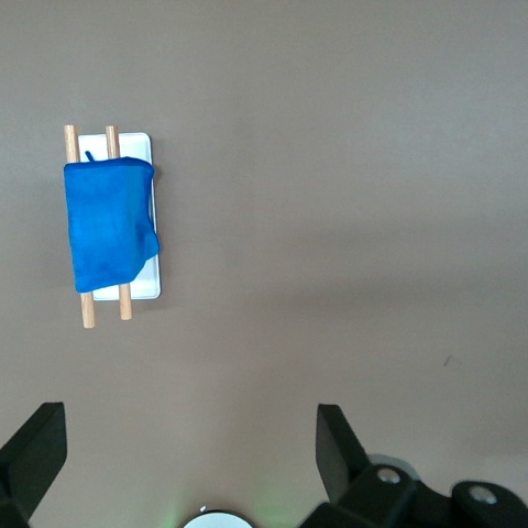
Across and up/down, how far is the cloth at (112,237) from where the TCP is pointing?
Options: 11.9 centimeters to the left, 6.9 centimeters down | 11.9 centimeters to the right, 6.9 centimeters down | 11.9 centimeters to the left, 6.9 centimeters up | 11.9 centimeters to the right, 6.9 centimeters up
11.9 centimeters to the left, 6.9 centimeters up
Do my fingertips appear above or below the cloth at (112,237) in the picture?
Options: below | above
below
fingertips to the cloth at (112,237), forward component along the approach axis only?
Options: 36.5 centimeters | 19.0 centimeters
36.5 centimeters
